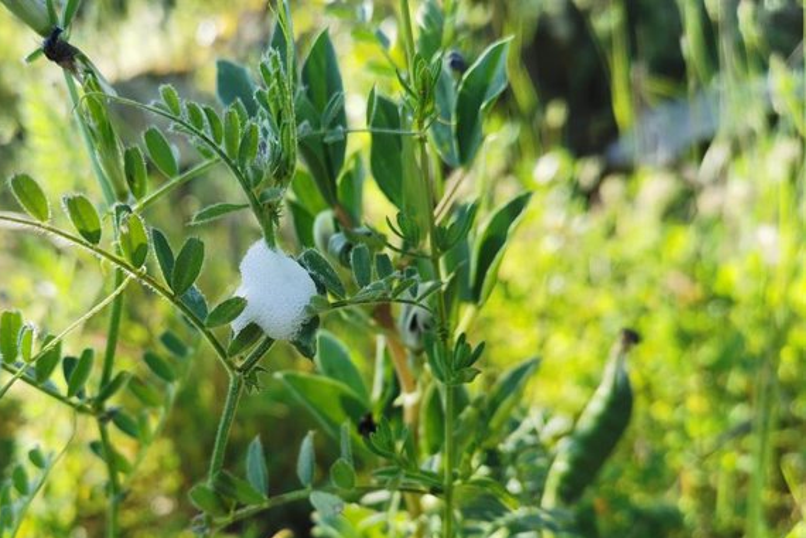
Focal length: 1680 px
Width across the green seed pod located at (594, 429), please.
About 0.8 centimetres.
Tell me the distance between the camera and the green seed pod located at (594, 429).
About 27.7 centimetres.
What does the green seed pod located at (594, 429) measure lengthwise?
About 3.2 centimetres.
